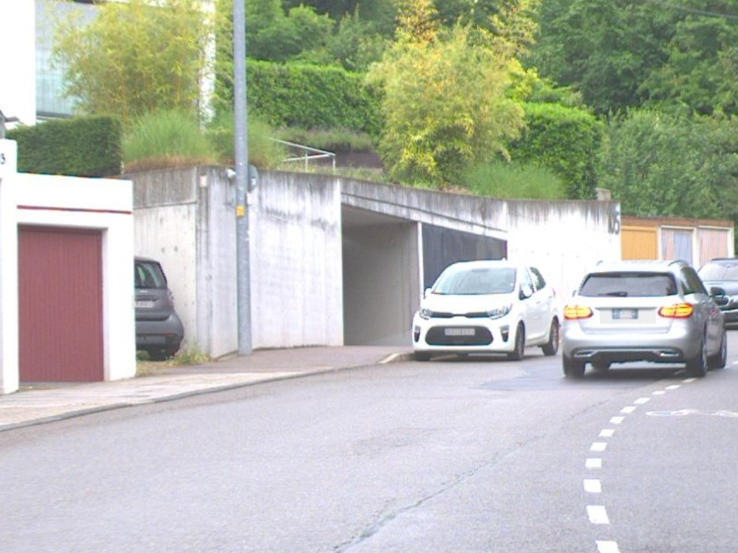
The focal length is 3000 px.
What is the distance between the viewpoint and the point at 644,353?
119 ft

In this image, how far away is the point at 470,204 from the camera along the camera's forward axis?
2229 inches

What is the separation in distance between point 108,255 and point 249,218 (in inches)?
188

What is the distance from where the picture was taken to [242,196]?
44.1 metres

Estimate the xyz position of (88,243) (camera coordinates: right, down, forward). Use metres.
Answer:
(-3.69, -0.43, 39.72)

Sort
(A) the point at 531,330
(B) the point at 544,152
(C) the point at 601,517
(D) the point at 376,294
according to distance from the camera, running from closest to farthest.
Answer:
(C) the point at 601,517 < (A) the point at 531,330 < (D) the point at 376,294 < (B) the point at 544,152

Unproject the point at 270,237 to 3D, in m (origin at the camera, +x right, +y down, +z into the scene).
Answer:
(-1.45, -0.57, 44.37)

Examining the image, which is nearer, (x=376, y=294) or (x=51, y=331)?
(x=51, y=331)

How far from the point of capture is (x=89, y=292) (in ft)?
130

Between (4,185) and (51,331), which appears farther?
(51,331)

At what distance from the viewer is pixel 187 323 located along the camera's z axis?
43.4 metres

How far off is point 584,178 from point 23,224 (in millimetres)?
33307

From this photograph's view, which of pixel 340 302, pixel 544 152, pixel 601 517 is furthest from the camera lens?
pixel 544 152

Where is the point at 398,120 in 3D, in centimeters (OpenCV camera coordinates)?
(69, -357, 6920)

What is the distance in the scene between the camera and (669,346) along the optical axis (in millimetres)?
36020

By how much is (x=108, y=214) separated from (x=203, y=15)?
29.7ft

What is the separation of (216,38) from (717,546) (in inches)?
1325

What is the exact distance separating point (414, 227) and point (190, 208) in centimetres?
1159

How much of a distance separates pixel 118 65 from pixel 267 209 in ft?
17.7

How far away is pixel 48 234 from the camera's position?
3923 cm

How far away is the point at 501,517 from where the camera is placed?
16.5 metres

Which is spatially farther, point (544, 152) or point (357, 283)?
point (544, 152)

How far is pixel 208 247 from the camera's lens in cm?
4433
